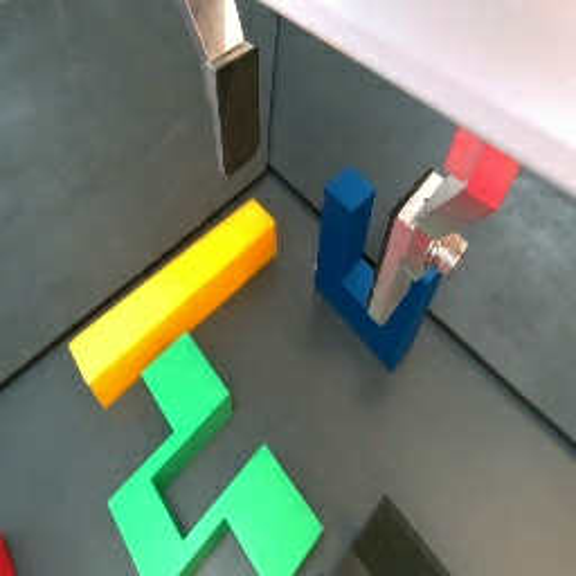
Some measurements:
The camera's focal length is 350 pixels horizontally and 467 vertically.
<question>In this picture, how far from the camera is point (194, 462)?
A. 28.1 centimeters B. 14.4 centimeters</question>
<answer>A</answer>
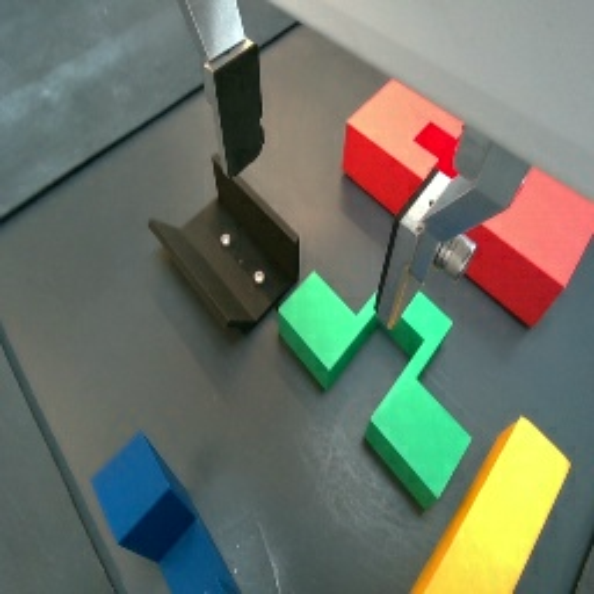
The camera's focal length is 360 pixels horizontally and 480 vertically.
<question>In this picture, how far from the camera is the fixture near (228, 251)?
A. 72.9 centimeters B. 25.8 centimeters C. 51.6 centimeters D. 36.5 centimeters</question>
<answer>D</answer>
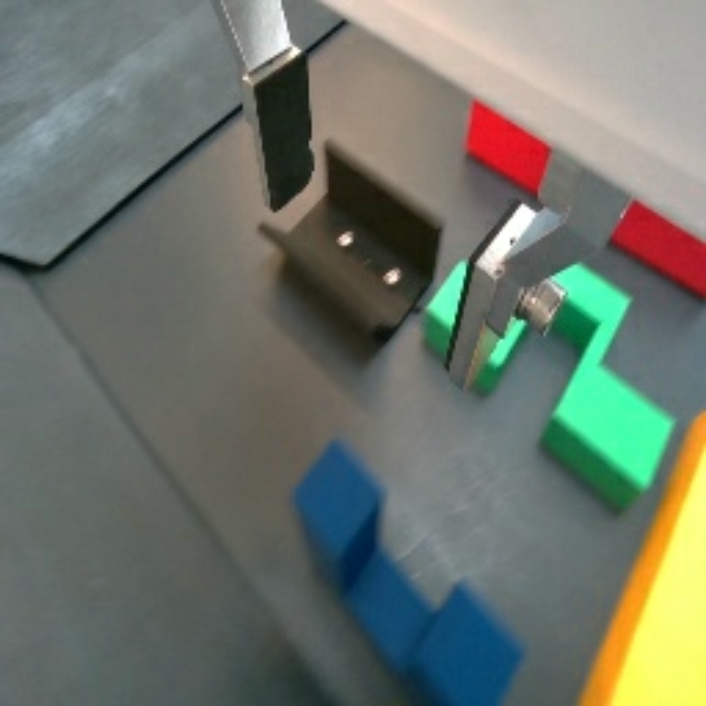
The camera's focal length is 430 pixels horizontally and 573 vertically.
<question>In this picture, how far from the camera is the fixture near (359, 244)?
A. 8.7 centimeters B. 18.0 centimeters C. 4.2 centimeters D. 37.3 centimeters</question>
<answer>D</answer>
